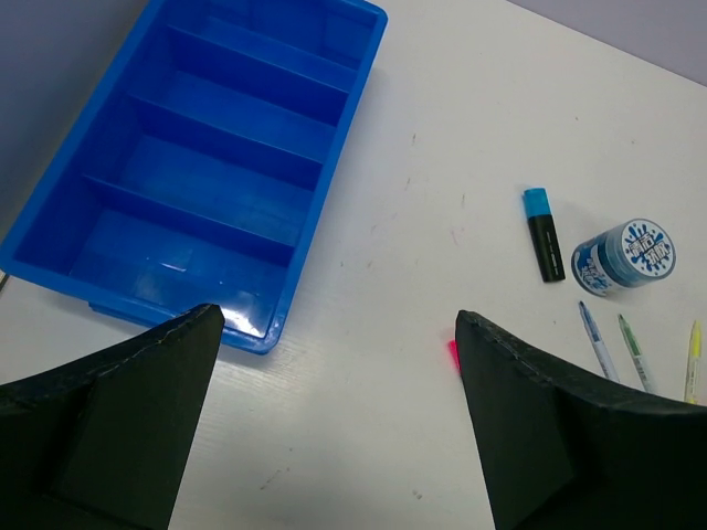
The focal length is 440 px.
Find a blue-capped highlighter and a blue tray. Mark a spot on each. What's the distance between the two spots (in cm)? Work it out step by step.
Blue-capped highlighter: at (541, 223), depth: about 46.5 cm
Blue tray: at (212, 159), depth: about 42.4 cm
Difference in the image plane: about 34.6 cm
Depth difference = 46.5 - 42.4 = 4.1 cm
Straight-line distance = sqrt(difference in the image plane^2 + depth difference^2) = sqrt(34.6^2 + 4.1^2) = 34.8 cm
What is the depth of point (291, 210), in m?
0.427
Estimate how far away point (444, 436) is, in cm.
39.7
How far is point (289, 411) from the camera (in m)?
0.378
